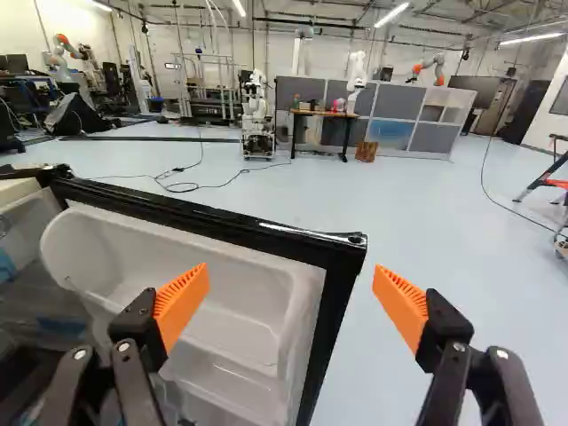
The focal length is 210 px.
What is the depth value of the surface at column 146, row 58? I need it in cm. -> 676.5
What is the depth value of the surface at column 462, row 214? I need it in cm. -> 218.1
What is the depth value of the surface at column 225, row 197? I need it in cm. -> 212.7
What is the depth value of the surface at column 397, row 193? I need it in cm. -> 255.5
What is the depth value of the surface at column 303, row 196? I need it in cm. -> 226.4
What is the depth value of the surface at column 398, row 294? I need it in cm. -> 14.1
